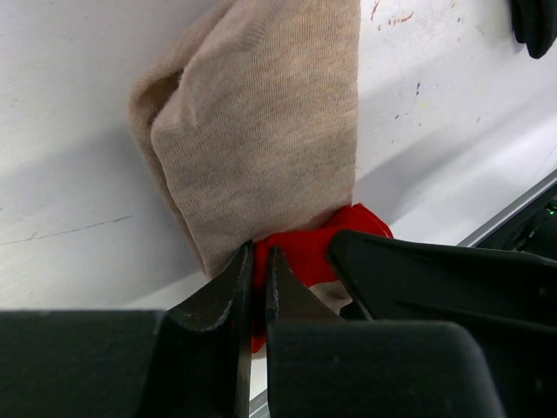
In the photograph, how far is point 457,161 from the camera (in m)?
0.223

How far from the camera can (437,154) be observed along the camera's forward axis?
0.670 ft

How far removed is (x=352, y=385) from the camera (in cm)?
2.9

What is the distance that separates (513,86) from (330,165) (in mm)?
157

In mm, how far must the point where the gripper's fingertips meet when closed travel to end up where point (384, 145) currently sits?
81

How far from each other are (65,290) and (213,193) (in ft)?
0.197

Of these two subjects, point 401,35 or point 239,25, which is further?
point 401,35

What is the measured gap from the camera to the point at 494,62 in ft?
0.610

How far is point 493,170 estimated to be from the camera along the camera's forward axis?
10.48 inches

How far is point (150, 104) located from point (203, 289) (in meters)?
0.054

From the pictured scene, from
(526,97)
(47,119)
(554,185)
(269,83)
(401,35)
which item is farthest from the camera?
(554,185)

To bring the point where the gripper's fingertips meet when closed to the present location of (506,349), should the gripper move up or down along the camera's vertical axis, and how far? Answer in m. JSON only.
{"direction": "down", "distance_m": 0.025}

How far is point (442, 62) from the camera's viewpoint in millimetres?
161

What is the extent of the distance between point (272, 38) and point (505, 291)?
0.370 ft

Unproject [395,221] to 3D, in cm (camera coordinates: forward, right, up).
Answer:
(22.0, 7.7, -0.7)

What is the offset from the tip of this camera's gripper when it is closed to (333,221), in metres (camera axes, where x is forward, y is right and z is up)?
(0.010, 0.032, 0.013)

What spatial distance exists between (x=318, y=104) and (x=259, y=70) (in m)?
0.027

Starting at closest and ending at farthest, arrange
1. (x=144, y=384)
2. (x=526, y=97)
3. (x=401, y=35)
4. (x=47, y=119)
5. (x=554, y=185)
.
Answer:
(x=144, y=384)
(x=47, y=119)
(x=401, y=35)
(x=526, y=97)
(x=554, y=185)

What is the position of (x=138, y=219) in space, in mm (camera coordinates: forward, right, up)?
(116, -47, -3)

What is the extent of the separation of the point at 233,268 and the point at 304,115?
0.059 meters

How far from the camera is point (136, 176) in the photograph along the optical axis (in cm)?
10.8

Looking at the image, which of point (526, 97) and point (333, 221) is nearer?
point (333, 221)

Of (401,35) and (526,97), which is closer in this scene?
(401,35)

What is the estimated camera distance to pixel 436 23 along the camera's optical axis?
14.5 cm

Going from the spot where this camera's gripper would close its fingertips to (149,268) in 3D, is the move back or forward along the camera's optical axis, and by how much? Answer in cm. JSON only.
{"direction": "back", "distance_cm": 1.9}

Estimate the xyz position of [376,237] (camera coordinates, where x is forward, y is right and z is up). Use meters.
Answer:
(0.136, 0.040, -0.010)

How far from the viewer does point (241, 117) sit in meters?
0.112
